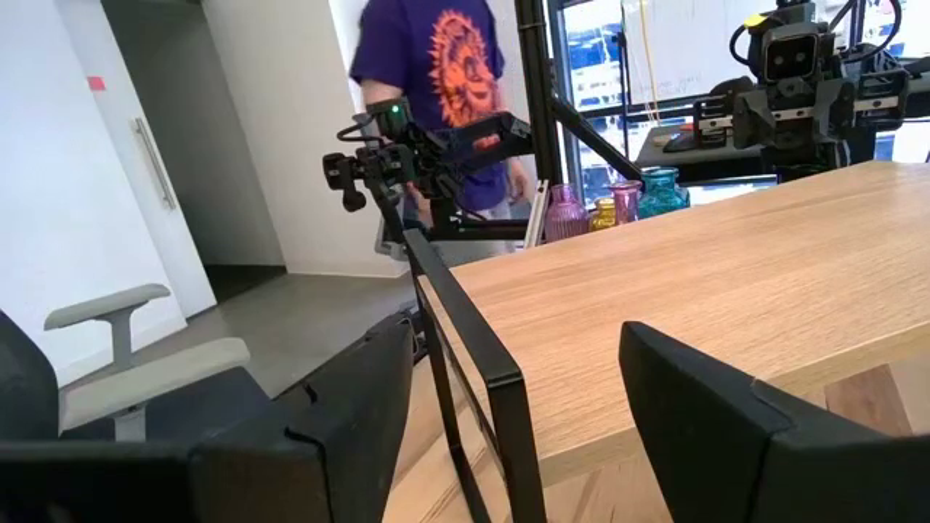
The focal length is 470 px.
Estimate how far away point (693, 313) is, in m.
0.208
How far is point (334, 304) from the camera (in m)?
3.093
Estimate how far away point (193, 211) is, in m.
3.758
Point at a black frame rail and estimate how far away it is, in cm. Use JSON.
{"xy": [512, 443], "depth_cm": 13.7}
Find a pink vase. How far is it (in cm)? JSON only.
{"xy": [567, 215], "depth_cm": 63.6}
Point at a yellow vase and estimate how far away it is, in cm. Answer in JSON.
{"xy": [605, 211], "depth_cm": 60.1}
